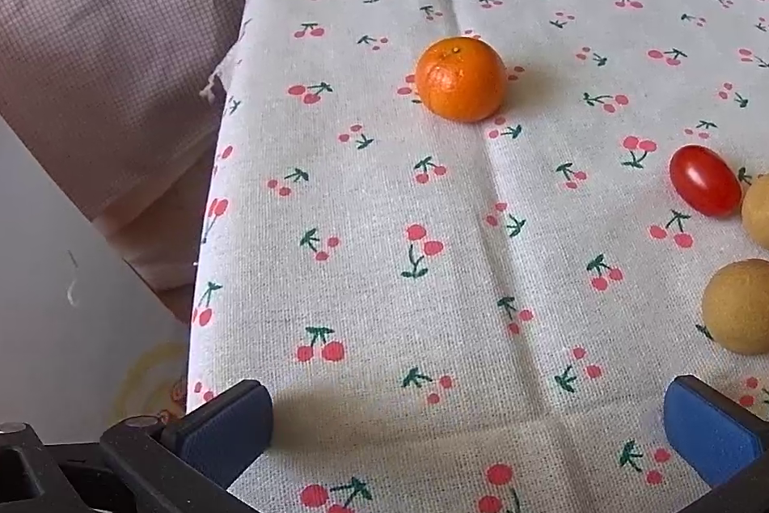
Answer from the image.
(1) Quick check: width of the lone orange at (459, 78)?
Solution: 3.3 centimetres or so.
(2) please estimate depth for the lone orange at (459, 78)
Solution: The camera is 20.0 centimetres from the lone orange at (459, 78).
